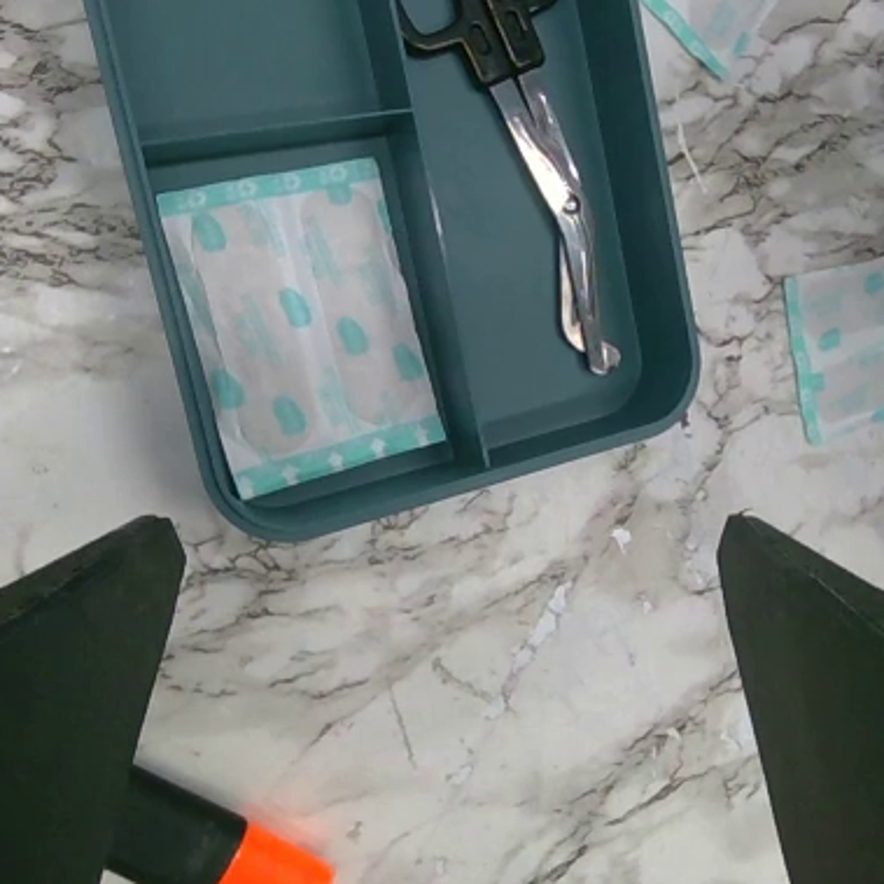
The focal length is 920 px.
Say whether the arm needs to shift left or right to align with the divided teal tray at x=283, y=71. left
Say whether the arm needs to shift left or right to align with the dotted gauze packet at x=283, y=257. left
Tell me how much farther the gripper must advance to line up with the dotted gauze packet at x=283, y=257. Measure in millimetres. 126
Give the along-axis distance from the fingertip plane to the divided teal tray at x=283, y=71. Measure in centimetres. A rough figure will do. 16
